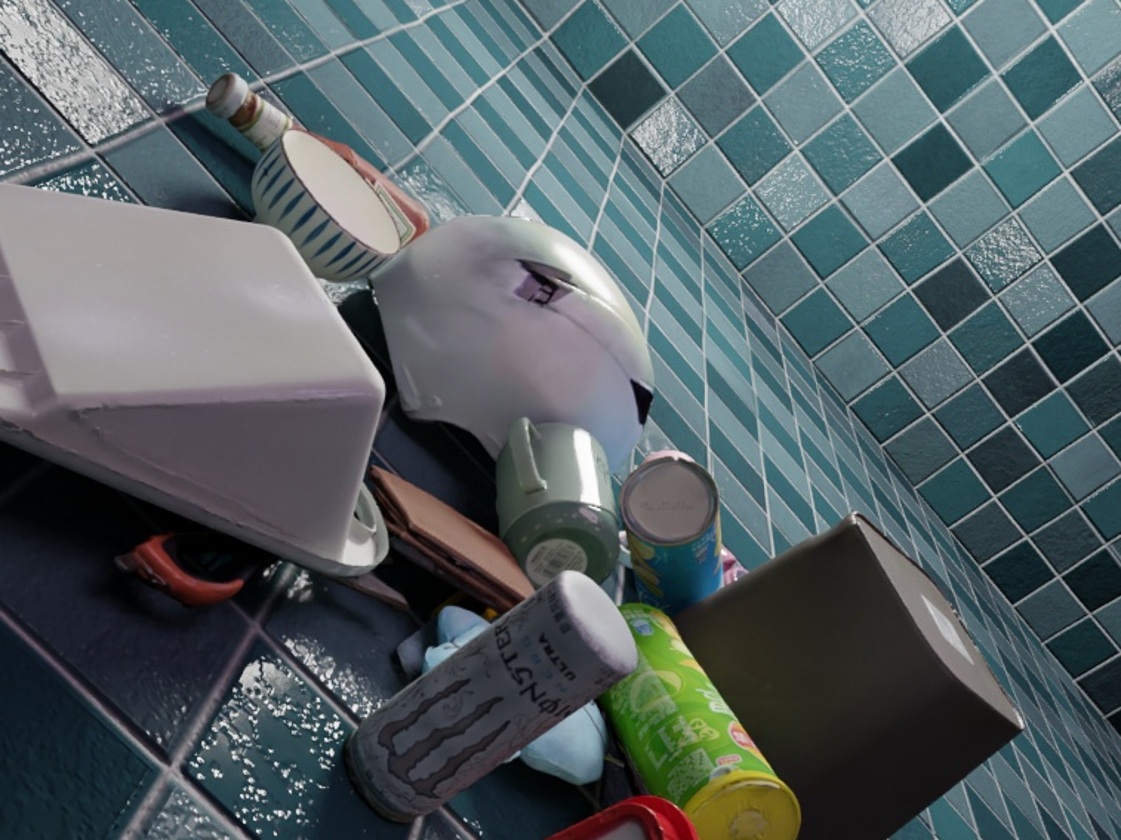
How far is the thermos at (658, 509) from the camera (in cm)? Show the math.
Edges: (664, 450), (664, 583)
True size across the view: about 12.0 cm
Apparent size = 583 - 450 = 133 px
Focal length: about 1360 px
Depth = focal length * true size / apparent size = 1360 * 12.0 / 133 = 122.7 cm
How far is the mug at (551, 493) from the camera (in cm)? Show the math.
Edges: (541, 422), (540, 587)
True size across the view: about 11.3 cm
Apparent size = sqrt((541 - 540)^2 + (587 - 422)^2) = 165 px
Depth = focal length * true size / apparent size = 1360 * 11.3 / 165 = 93.1 cm
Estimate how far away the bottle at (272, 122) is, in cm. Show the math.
Edges: (209, 86), (429, 228)
True size across the view: about 20.6 cm
Apparent size = sqrt((429 - 209)^2 + (228 - 86)^2) = 262 px
Depth = focal length * true size / apparent size = 1360 * 20.6 / 262 = 106.9 cm
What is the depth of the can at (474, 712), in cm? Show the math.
Edges: (358, 791), (617, 607)
True size across the view: about 15.5 cm
Apparent size = sqrt((617 - 358)^2 + (791 - 607)^2) = 318 px
Depth = focal length * true size / apparent size = 1360 * 15.5 / 318 = 66.3 cm
